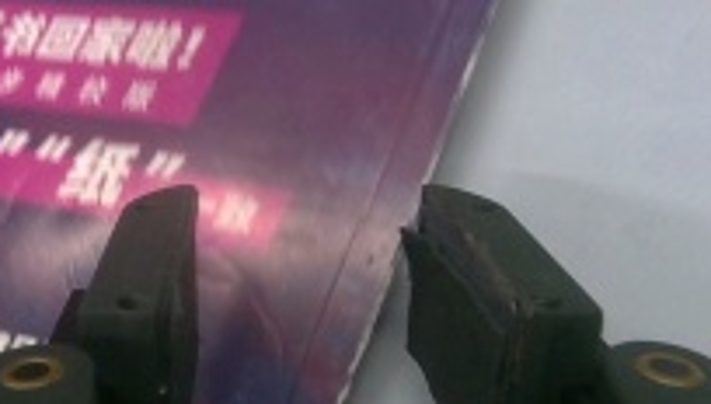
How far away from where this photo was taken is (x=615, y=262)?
124 millimetres

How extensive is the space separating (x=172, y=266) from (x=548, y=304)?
1.47 inches

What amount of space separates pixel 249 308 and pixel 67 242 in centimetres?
3.5

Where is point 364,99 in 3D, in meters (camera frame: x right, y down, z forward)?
(0.001, -0.017, 0.126)

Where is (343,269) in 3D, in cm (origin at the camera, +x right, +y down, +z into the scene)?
(-0.2, 1.0, 11.6)

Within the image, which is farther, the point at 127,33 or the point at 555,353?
the point at 127,33

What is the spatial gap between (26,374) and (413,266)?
2.13 inches

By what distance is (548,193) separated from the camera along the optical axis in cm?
13.0

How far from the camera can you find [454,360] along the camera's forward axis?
85 millimetres

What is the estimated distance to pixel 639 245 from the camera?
0.410 ft

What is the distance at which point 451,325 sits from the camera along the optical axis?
0.280ft

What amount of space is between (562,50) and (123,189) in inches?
3.17

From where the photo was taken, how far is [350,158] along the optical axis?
0.403 feet

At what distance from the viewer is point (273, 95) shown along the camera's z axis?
0.129 meters

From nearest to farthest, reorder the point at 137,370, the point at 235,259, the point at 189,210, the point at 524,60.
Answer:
the point at 137,370
the point at 189,210
the point at 235,259
the point at 524,60

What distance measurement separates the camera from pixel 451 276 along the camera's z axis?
0.084m

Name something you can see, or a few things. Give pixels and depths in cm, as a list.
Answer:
- purple cover (26, 40): 14.1 cm
